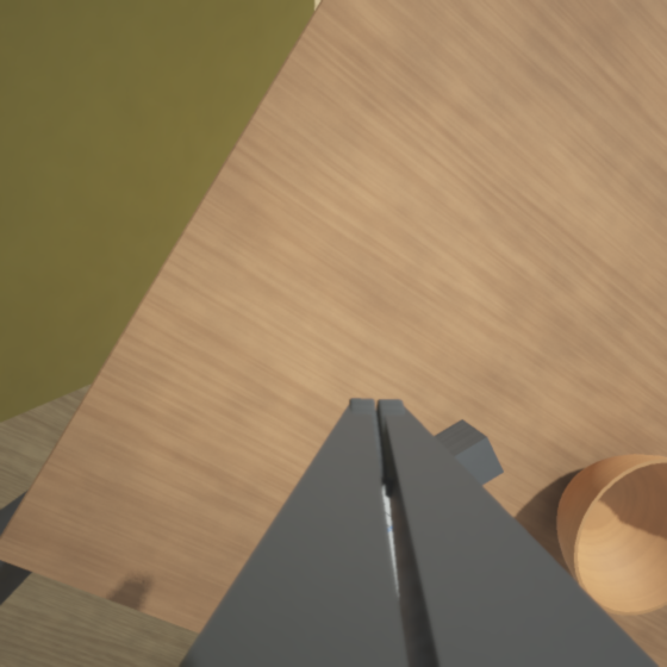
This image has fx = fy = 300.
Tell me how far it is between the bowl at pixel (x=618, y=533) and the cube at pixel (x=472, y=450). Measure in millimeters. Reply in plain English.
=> The bowl at pixel (x=618, y=533) and the cube at pixel (x=472, y=450) are 195 millimetres apart.
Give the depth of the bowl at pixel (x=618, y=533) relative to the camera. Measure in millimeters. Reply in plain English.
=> Looking through the camera, the bowl at pixel (x=618, y=533) is about 270 millimetres away.
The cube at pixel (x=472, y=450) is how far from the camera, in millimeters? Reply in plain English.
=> The depth at the cube at pixel (x=472, y=450) is 211 millimetres.
